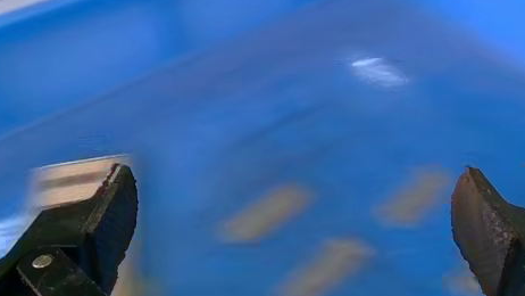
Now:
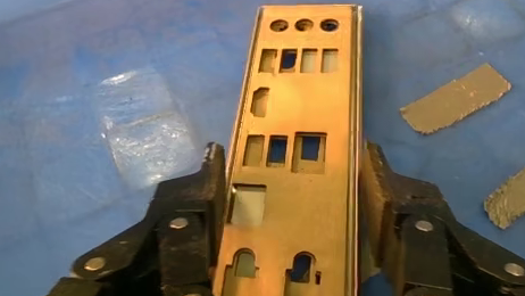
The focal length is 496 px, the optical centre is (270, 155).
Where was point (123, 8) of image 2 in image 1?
[16, 167]
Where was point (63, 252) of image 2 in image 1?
out of view
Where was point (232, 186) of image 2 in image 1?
out of view
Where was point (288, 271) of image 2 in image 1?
out of view
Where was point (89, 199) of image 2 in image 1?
out of view
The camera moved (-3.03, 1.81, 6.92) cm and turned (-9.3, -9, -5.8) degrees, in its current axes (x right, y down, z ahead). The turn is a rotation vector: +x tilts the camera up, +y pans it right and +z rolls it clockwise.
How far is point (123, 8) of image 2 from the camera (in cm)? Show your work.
In image 1: (16, 167)
Lens distortion: small
Without the rotation = (16, 167) rotated by (9.3, 9, 5.8) degrees = (109, 67)
Shift in y = 67 − 8 = 59 px
Pixels from centre = 67 − 155 = -88 px
Depth = (focal length × move down − pixels from centre × move ahead) / shift = (496 × 1.81 − (-88) × 6.92) / 59 = (897.76 − (-608.96)) / 59 = 1506.72 / 59 = 25.5 cm
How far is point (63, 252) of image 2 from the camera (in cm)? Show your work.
In image 1: out of view, so can't triangulate
Estimated depth ≈ 17.2 cm
